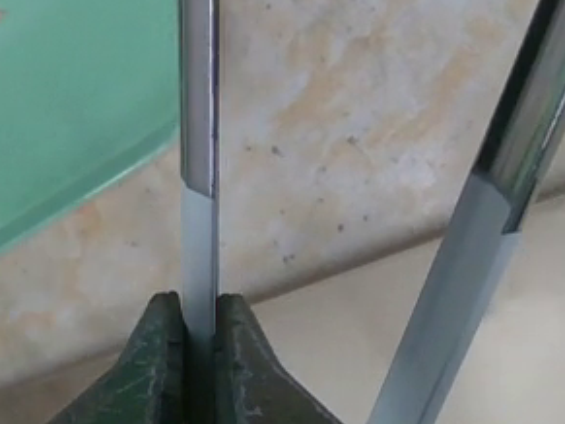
1. Is point (247,34) in excess of 40 cm from the lens? (yes/no)
No.
2. Is point (150,403) in excess of 4 cm from the lens? (yes/no)
Yes.
3. Is point (315,144) in excess of 70 cm from the lens? (yes/no)
No.
4. Is point (499,349) in excess of 40 cm from the lens? (yes/no)
No.
5. Is point (449,59) in excess of 20 cm from the lens? (yes/no)
Yes.
6. Is point (43,300) in excess of 60 cm from the lens? (yes/no)
No.
